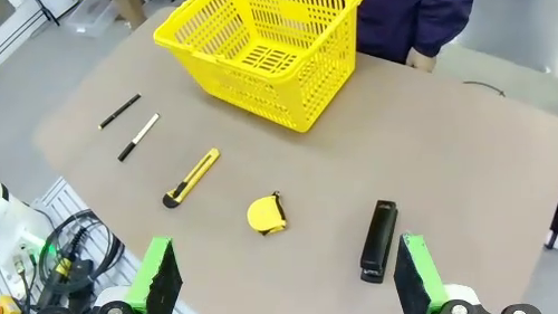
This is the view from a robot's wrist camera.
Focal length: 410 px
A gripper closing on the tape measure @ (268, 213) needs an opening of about 0.058 m.
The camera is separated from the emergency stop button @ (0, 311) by 0.735 m.
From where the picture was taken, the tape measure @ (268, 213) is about 0.636 m away.
